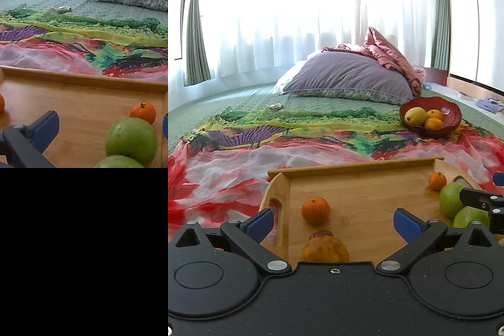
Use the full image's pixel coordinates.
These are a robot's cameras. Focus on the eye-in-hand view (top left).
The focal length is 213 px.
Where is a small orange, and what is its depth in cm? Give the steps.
Pixel: (142, 112)
Endpoints: (132, 107), (156, 116)
Apparent size = √((156 - 132)² + (116 - 107)²) = 26 px
Real size ≈ 3.4 cm
Distance from the camera = focal length · real size / apparent size = 213 · 3.4 / 26 = 27.9 cm
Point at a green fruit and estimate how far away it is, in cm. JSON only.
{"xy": [131, 141], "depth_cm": 19.4}
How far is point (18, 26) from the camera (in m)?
0.643
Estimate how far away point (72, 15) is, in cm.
74.1
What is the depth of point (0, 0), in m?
1.289
